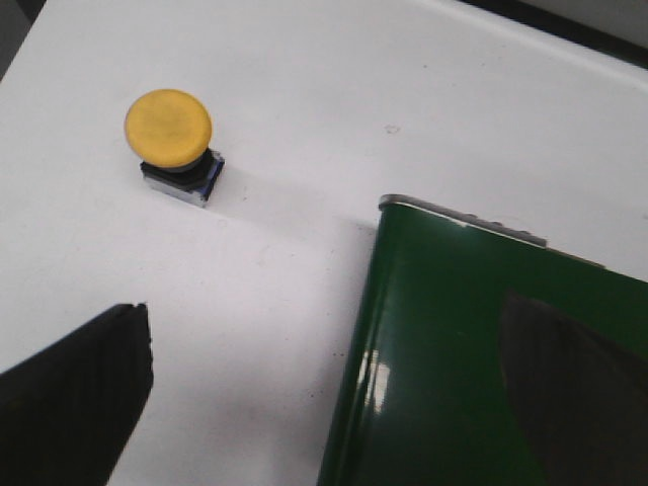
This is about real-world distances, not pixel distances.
| est. distance the point at (47, 449) to the point at (602, 452) | 7.8 centimeters |
| distance to the point at (110, 155) minus distance to the point at (482, 225) | 5.2 centimeters |
| more remote of the point at (609, 41) and the point at (602, 452) | the point at (609, 41) |
| the point at (404, 382) depth | 21.7 centimeters |
| farther from viewpoint the point at (47, 449) vs the point at (282, 377) | the point at (282, 377) |
| estimated 3D distance, the point at (404, 382) to the point at (482, 225) | 8.3 centimeters |
